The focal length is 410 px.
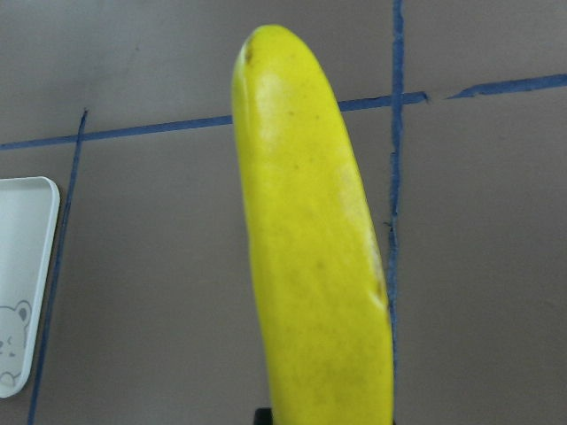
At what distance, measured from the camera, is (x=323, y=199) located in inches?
4.89

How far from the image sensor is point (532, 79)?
1.035 feet

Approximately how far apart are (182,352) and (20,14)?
1.993 feet

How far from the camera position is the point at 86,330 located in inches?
18.05

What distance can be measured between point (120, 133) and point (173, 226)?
0.495ft

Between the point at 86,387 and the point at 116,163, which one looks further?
the point at 116,163

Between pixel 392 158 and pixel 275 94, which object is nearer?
pixel 275 94

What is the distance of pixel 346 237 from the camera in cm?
12.2

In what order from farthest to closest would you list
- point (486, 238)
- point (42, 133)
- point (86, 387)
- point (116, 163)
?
point (42, 133)
point (116, 163)
point (86, 387)
point (486, 238)

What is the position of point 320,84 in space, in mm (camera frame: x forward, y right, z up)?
(143, 12, 44)

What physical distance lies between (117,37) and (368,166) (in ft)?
1.281

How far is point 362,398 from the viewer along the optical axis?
115mm

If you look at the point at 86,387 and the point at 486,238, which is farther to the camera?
the point at 86,387

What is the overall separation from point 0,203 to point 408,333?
0.562m

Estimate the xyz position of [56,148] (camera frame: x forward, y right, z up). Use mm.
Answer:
(544, -303, 84)

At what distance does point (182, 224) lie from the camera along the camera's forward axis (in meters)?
0.430

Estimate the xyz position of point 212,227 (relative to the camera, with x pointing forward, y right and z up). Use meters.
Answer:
(0.414, -0.073, -0.016)

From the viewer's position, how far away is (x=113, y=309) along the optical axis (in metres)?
0.448

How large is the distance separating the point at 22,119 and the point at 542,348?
675mm

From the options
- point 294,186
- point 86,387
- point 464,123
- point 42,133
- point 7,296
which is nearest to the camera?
point 294,186

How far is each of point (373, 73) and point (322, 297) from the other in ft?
0.998

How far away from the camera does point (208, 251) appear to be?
410 millimetres

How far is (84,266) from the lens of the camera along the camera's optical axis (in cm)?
47.9
